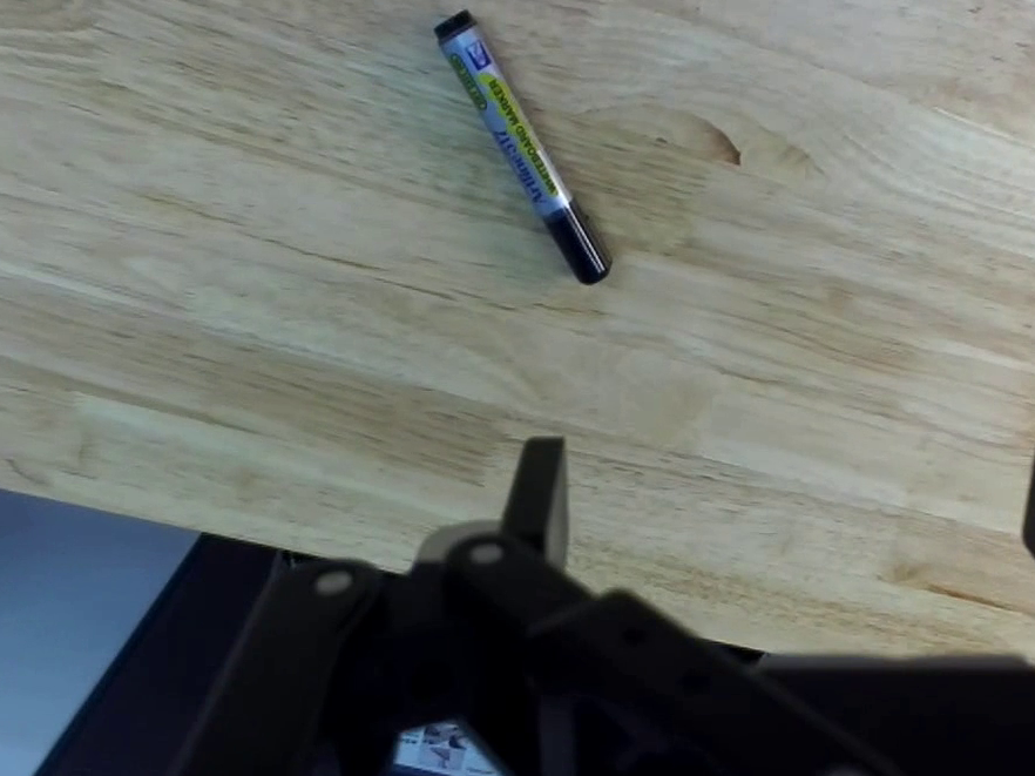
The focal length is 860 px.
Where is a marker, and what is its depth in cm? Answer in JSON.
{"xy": [525, 144], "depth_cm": 36.9}
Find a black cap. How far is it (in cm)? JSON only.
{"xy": [580, 245], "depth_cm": 39.3}
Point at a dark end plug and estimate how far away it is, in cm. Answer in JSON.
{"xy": [455, 26], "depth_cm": 35.1}
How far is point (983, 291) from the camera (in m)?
0.429
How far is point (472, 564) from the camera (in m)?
0.112
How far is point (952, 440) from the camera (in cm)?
46.5
